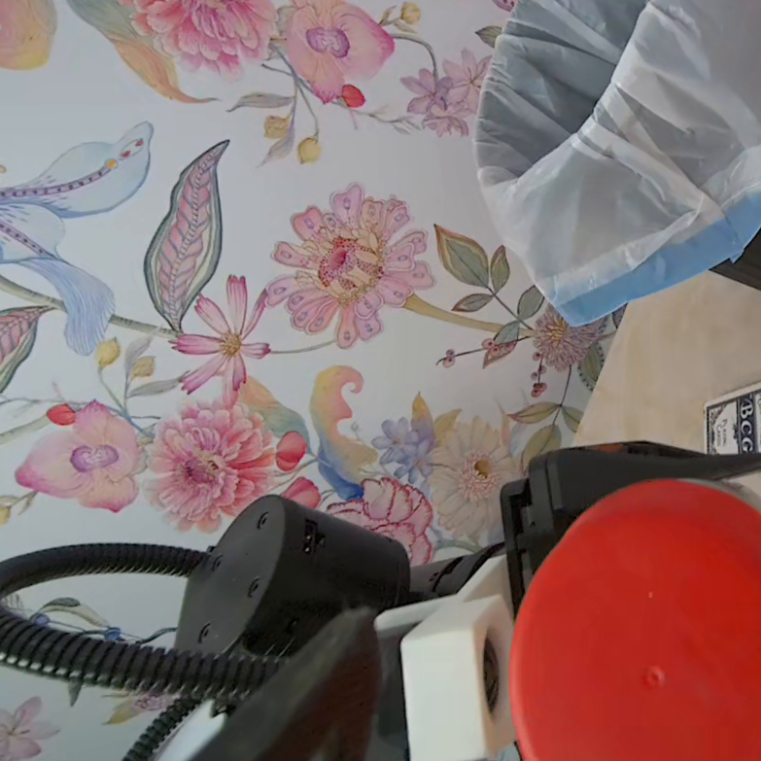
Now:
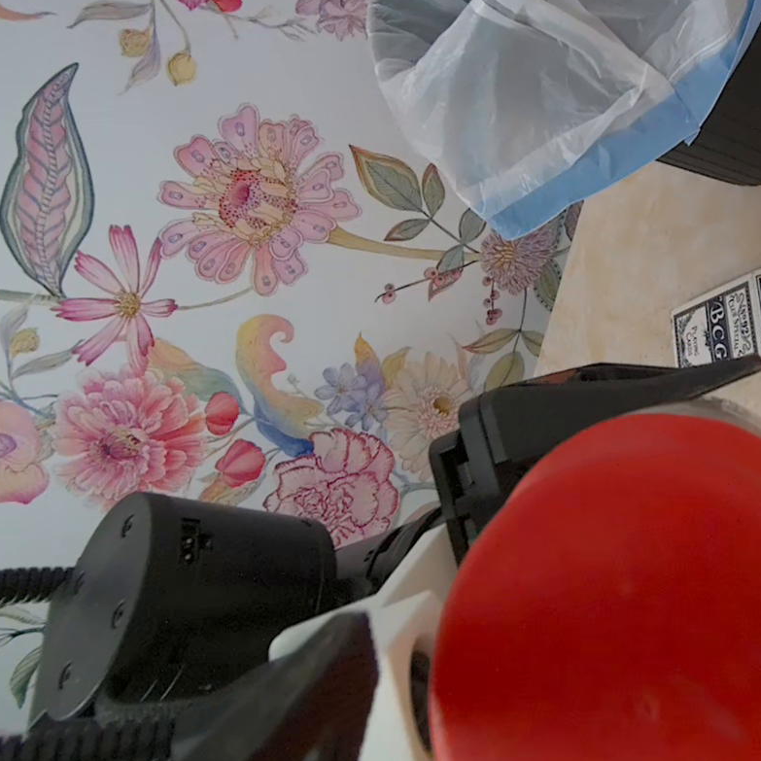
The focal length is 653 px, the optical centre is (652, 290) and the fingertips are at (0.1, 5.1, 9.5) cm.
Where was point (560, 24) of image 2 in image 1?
[637, 159]
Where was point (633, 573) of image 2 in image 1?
[657, 585]
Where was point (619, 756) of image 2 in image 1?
[634, 709]
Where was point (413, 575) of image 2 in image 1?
[484, 584]
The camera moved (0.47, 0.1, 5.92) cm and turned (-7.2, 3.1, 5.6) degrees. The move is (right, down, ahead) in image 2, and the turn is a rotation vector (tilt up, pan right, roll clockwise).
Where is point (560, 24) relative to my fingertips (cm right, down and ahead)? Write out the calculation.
Match in image 1: (637, 159)
Lens distortion: small, but non-square pixels can throw off triangulation
Depth: about 30.0 cm
Right of the camera: about -4.2 cm
Down from the camera: about -11.4 cm
Offset = (right, down, depth) - fingertips = (-4.2, -11.4, 30.0) - (0.1, 5.1, 9.5) = (-4.3, -16.5, 20.5) cm
Is that point where the fingertips would close? no
